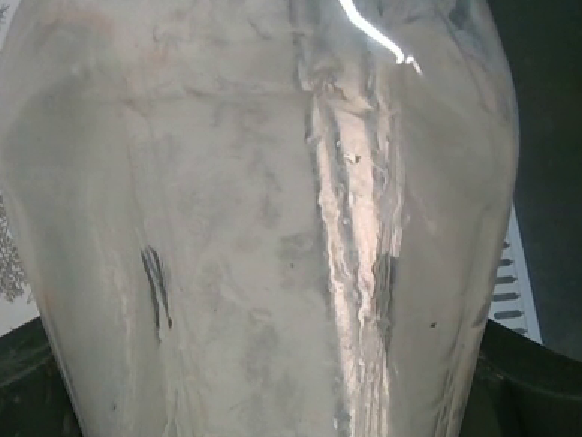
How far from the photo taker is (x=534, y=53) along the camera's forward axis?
1.369 feet

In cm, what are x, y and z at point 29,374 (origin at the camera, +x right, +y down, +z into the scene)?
(-3.3, 1.9, 7.2)

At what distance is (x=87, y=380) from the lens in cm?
8.6

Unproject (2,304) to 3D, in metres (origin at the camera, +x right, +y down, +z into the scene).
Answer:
(-0.175, 0.052, 0.349)

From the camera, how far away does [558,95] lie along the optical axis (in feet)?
1.353

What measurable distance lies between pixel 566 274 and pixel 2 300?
1.164 ft

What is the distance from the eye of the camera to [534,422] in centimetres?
6.5

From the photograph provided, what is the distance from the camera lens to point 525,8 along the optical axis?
0.425m

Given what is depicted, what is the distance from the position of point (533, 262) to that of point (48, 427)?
0.363 meters

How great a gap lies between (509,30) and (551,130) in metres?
0.079

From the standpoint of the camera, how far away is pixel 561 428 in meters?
0.060

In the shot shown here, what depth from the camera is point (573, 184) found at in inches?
15.72

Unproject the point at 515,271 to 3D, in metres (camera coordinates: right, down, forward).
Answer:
(0.143, 0.034, 0.383)

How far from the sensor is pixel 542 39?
42.0cm

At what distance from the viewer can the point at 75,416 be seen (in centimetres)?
8.3

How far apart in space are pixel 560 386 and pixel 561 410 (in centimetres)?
1.4
